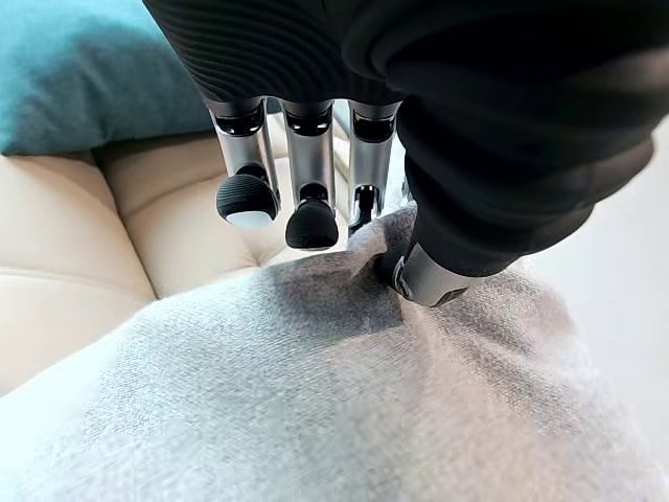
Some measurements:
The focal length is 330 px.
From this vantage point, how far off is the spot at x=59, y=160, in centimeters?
41.6 cm
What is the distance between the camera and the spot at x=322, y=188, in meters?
0.154 m
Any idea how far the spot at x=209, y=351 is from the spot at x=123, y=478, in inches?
1.6 in
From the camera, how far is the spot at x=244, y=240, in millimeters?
509 mm
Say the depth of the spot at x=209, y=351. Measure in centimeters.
10.0 cm
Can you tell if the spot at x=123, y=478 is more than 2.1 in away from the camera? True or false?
true
